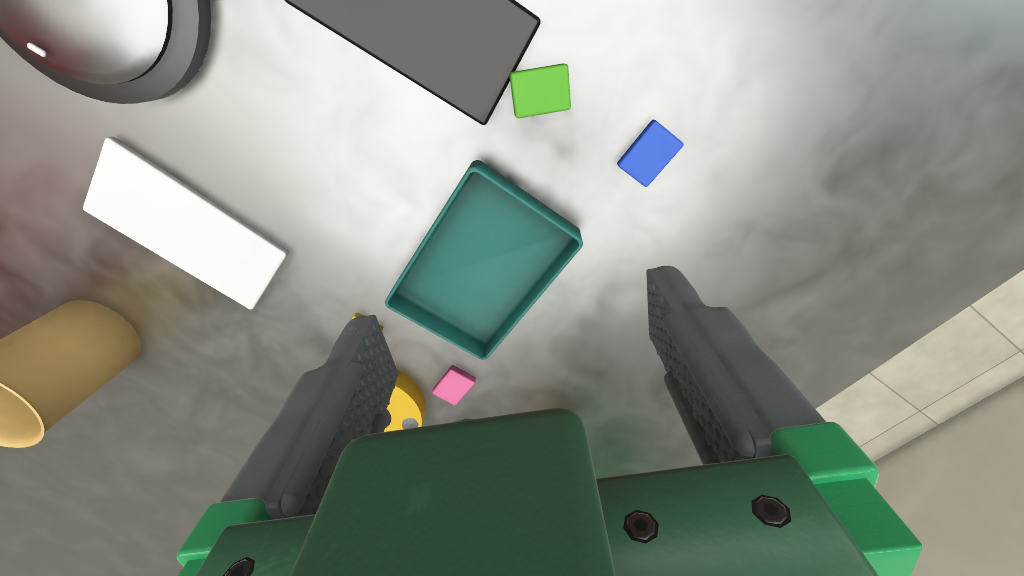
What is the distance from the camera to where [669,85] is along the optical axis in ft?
0.950

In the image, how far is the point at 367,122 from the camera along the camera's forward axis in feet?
1.019

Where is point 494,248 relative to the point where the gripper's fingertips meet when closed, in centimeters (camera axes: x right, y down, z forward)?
(-1.5, -4.5, 19.3)

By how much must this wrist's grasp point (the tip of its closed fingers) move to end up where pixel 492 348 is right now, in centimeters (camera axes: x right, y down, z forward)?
(-1.8, 3.9, 21.6)

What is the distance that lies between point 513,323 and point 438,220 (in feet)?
0.344

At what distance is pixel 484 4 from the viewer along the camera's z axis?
10.45 inches

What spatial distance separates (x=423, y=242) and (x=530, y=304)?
9.7 cm

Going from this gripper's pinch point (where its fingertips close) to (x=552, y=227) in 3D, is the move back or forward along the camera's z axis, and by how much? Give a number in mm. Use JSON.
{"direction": "forward", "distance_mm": 182}

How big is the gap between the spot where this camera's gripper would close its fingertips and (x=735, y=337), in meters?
0.074

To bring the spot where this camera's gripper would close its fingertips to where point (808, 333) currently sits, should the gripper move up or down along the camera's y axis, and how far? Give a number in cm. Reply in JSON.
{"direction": "down", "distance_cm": 2.6}

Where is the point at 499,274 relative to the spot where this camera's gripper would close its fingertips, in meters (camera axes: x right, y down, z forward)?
(-0.011, -0.024, 0.205)

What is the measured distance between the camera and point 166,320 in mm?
407

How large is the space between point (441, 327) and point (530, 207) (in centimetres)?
13.6

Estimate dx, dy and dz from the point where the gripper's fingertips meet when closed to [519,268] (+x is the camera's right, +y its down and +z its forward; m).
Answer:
(0.005, -0.029, 0.201)

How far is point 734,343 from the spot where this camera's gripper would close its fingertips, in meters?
0.074

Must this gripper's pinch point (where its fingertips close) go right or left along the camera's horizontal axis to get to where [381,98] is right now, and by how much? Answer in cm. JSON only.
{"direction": "left", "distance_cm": 9.1}

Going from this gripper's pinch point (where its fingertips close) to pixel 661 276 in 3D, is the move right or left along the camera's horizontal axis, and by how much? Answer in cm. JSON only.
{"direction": "right", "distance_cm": 4.7}

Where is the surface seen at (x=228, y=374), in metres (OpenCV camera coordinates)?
(-0.284, 0.087, 0.437)

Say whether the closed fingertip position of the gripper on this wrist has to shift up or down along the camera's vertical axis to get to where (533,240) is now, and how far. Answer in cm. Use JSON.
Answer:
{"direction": "up", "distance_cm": 5.1}

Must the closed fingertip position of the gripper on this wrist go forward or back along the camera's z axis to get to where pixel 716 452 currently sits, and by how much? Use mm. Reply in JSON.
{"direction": "back", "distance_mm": 55}
